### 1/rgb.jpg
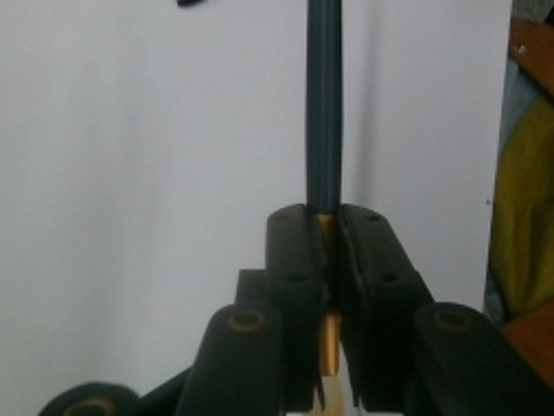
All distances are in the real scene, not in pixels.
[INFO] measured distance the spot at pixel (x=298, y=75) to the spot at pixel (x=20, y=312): 0.173 m
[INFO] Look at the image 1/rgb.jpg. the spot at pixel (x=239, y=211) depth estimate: 0.225 m
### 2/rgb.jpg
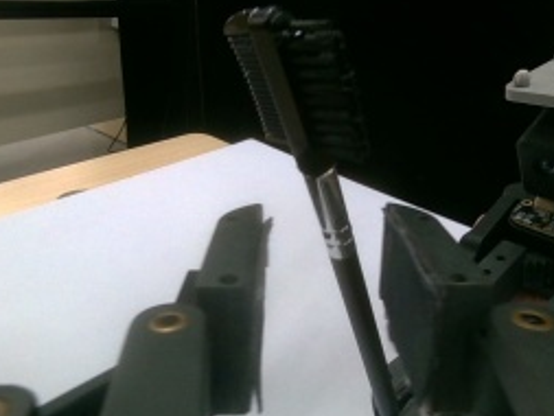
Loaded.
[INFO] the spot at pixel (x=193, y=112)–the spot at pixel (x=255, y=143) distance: 0.941 m
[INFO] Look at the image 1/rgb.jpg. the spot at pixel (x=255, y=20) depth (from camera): 0.248 m
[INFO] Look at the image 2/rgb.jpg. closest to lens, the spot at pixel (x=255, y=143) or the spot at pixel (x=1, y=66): The spot at pixel (x=255, y=143)
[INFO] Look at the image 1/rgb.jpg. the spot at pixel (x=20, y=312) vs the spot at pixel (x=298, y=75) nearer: The spot at pixel (x=20, y=312)
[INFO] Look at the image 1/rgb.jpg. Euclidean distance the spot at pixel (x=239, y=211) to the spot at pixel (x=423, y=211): 0.089 m
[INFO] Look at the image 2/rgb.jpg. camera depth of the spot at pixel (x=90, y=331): 0.311 m
